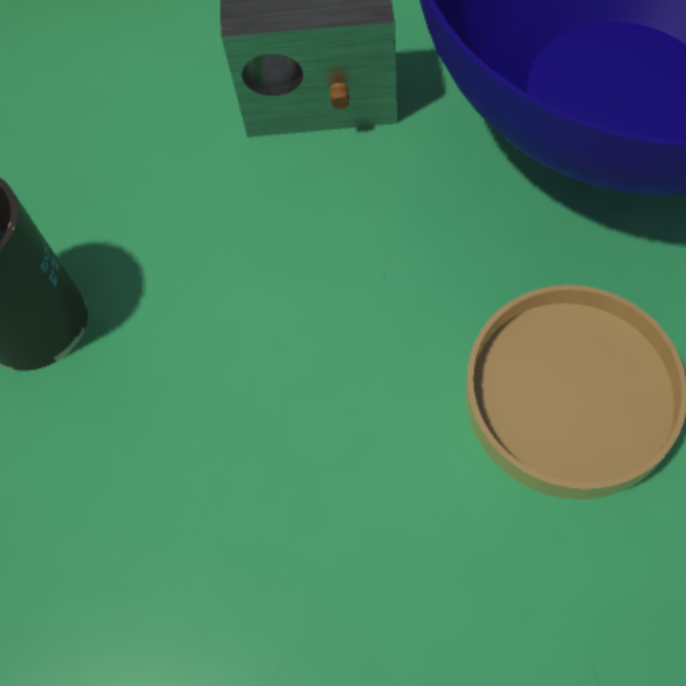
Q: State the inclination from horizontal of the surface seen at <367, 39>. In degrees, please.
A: 90 degrees
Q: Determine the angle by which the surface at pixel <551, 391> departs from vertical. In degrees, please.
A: 90 degrees
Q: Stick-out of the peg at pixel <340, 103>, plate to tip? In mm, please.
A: 10 mm
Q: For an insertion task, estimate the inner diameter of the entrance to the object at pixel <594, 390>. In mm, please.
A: 104 mm
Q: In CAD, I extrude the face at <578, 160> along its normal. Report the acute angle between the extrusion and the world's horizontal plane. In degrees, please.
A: 16 degrees
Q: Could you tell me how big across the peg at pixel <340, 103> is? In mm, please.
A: 10 mm
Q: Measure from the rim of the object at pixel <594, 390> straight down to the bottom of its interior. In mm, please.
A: 15 mm
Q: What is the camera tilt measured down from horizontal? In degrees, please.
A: 64 degrees
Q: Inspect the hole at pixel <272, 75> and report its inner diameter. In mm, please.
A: 34 mm
